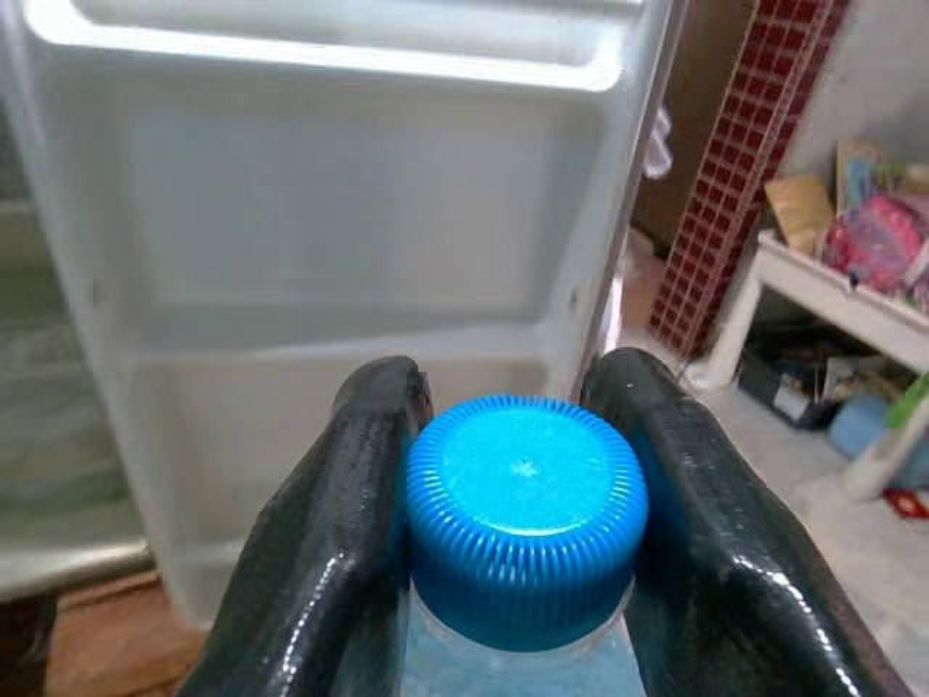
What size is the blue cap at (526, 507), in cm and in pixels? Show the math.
Actual size ≈ 3.1 cm
Endpoints: (526, 397), (526, 649)
Size in pixels = 649 - 397 = 252 px
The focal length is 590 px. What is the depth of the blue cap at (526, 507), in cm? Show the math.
Depth = focal length · actual size / size in pixels = 590 · 3.1 / 252 = 7.3 cm
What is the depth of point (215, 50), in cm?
32.8
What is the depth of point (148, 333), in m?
0.468
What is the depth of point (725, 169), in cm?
140.7
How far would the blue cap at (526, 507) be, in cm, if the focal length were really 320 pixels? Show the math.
Depth = focal length · actual size / size in pixels = 320 · 3.1 / 252 = 3.9 cm
